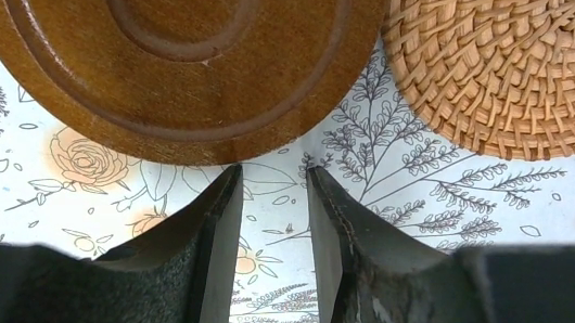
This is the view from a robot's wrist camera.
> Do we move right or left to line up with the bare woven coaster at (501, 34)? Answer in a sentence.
Relative to my fingers, the bare woven coaster at (501, 34) is on my right.
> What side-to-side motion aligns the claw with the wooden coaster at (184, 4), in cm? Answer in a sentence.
Seen from the wrist camera, the wooden coaster at (184, 4) is offset from the fingertips by 2.4 cm to the left.
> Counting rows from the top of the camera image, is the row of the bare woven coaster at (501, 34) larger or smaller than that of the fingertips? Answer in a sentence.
The row number is smaller for the bare woven coaster at (501, 34).
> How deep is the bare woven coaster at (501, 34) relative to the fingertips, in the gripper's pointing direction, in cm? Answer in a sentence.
Only counting the approach direction, the bare woven coaster at (501, 34) is forward of the fingertip plane by 1.5 cm.
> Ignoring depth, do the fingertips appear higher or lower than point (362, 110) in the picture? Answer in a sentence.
The fingertips are lower in the picture.
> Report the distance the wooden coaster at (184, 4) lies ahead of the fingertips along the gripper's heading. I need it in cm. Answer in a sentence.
In the gripper's forward direction, the gap from the tips to the wooden coaster at (184, 4) measures 1.7 cm.
